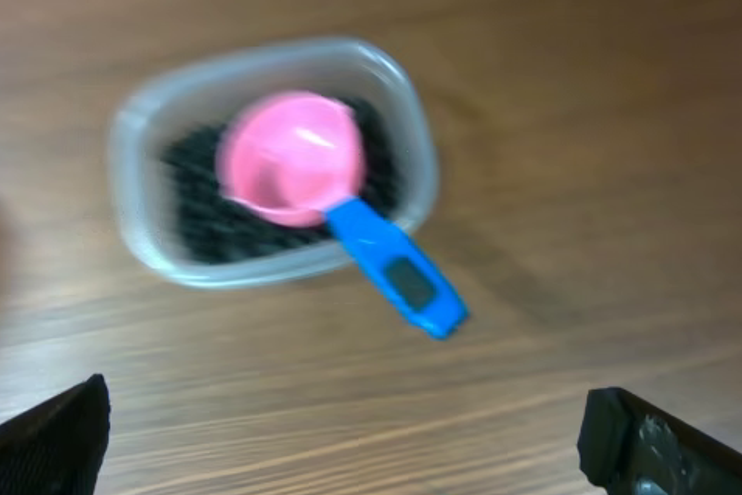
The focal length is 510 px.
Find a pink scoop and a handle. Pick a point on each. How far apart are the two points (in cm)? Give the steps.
Pink scoop: at (291, 163), depth ≈ 29.9 cm
Handle: at (409, 280), depth ≈ 22.8 cm
Gap across the image ≈ 8.7 cm
Depth gap = 29.9 − 22.8 = 7.1 cm
Distance = √(gap across the image² + depth gap²) = √(8.7² + 7.1²) = 11.2 cm
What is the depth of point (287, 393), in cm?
30.6
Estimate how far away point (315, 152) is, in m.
0.30
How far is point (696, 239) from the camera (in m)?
0.33
